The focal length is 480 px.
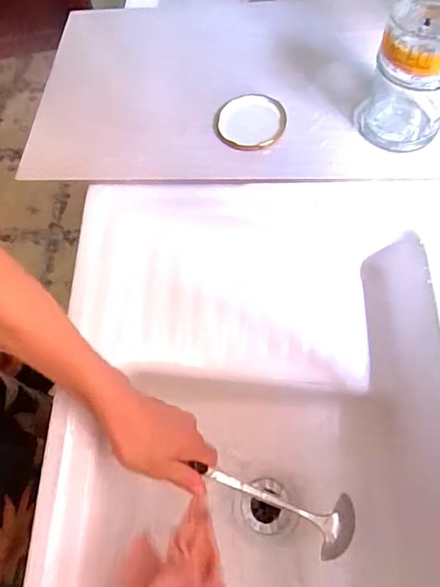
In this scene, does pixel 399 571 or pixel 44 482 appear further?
pixel 399 571

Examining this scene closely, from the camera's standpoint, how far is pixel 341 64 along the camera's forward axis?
55.7 cm

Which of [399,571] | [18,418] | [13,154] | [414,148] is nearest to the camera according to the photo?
[414,148]

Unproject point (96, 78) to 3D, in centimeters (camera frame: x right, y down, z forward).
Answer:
(-17.9, -31.1, 66.7)

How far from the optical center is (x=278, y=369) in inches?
21.77

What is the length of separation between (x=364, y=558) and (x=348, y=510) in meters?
0.12

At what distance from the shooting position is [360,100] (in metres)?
0.53

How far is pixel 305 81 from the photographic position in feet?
1.83

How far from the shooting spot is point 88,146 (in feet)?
1.81

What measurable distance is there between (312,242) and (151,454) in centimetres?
28.4

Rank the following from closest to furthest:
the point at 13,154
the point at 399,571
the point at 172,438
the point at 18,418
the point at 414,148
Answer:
the point at 172,438
the point at 414,148
the point at 399,571
the point at 18,418
the point at 13,154

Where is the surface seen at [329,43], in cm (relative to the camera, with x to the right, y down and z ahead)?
(14.0, -31.9, 58.3)

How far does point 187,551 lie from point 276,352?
21.6 cm

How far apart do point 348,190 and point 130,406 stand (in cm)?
31.6

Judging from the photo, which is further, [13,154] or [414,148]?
[13,154]

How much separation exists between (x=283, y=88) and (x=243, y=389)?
37.9 centimetres

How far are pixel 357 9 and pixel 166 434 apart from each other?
55.7 centimetres

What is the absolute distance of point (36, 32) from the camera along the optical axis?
1.61 meters

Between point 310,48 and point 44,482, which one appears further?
point 310,48

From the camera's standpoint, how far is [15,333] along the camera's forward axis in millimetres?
382

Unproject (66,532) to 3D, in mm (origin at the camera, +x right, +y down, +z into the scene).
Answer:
(-137, 211, 445)

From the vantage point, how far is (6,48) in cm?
168.1

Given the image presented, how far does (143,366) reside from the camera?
51.1 centimetres
